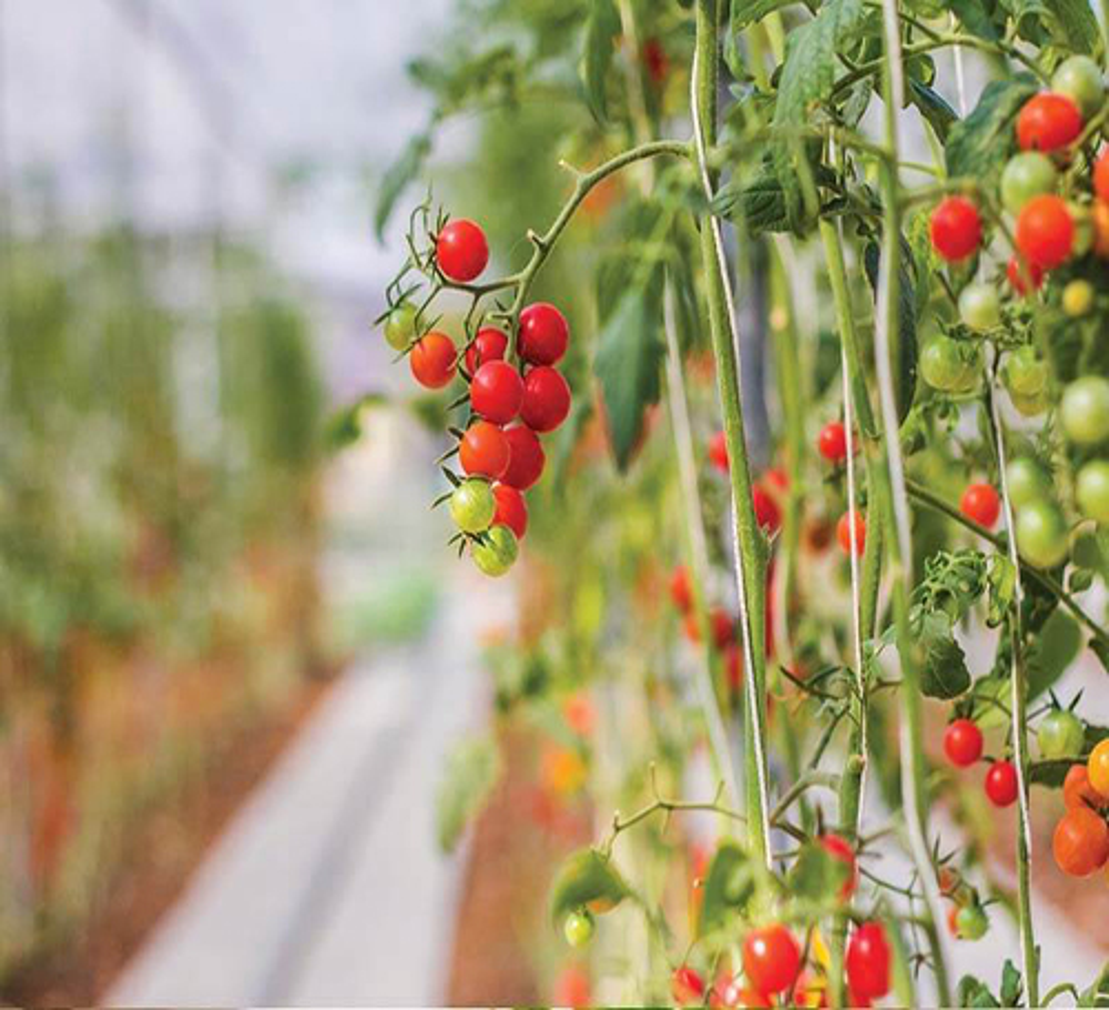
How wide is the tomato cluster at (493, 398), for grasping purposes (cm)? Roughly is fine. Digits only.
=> 7
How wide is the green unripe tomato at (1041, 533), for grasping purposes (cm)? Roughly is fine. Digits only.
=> 3
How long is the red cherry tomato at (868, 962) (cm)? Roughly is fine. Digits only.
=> 3
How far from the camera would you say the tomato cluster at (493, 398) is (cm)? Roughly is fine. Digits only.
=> 87
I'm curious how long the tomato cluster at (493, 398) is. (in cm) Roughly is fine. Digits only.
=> 16
